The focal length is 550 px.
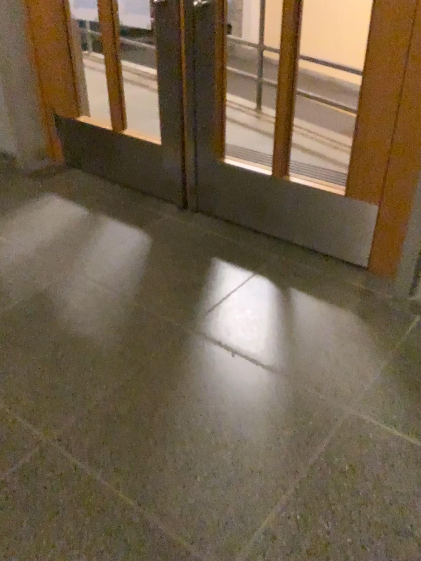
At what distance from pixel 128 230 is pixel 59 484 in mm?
1497

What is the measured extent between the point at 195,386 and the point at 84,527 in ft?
1.94

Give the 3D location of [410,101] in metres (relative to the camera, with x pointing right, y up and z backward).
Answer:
(0.72, 0.64, -1.99)

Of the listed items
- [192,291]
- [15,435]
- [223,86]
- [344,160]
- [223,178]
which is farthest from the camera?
[344,160]

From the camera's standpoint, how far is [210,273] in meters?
2.47

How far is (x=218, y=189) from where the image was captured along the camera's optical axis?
2823 mm

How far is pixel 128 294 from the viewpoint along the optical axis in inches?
92.6

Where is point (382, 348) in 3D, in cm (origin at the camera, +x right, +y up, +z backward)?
(64, -25, -205)

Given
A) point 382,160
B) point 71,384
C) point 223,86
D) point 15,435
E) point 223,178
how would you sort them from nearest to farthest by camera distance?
1. point 15,435
2. point 71,384
3. point 382,160
4. point 223,86
5. point 223,178

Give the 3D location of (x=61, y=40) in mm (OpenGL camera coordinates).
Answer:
(-828, 1338, -3062)

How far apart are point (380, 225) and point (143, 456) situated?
1.37m

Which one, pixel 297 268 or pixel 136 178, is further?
pixel 136 178

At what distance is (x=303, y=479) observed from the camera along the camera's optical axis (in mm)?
1584

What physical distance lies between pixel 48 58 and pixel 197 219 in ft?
4.25

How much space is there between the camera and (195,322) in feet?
7.17

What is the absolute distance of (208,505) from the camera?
1518 millimetres

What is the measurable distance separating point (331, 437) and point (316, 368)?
31 cm

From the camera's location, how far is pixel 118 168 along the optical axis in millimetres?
3201

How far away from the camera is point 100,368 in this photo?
1.98 meters

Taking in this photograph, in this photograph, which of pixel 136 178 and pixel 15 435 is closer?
pixel 15 435

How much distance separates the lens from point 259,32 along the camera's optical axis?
4.05 metres

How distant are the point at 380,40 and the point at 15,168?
2355mm

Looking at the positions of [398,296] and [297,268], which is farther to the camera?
[297,268]
